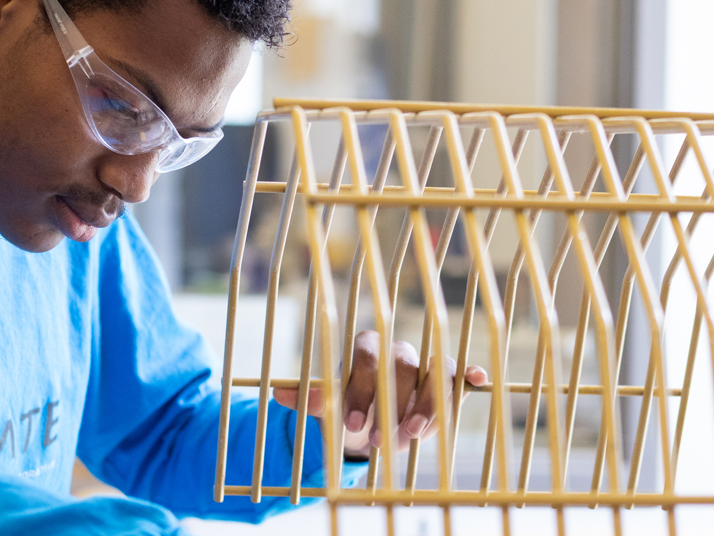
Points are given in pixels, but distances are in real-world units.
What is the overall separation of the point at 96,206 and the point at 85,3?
6.5 inches

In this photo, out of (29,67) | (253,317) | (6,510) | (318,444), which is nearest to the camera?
(6,510)

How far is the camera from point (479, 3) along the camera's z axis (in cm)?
306

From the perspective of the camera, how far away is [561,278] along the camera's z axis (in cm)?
311

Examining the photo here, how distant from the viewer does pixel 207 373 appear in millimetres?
1402

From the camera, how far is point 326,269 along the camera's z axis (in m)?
0.76

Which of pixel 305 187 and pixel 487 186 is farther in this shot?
pixel 487 186

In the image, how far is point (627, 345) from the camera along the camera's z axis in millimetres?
3035

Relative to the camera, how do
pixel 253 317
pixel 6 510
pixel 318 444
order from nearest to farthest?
pixel 6 510 → pixel 318 444 → pixel 253 317

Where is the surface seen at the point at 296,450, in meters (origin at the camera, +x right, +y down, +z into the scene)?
(-0.05, 0.14, 1.07)

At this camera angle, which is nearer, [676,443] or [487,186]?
[676,443]

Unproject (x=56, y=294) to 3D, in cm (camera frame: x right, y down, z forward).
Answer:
(-28, 2, 128)

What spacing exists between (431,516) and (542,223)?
692 millimetres

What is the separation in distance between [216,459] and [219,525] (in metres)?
1.46

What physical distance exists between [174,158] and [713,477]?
214 cm

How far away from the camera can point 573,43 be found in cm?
301

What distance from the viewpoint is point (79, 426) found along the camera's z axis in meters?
1.39

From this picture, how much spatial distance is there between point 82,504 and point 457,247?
2.36 m

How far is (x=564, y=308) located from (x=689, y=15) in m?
0.70

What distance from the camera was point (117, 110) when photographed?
103cm

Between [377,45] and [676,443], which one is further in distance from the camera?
[377,45]

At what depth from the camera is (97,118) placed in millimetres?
1028

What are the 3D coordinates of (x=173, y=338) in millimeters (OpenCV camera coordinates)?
(-193, 74, 1426)
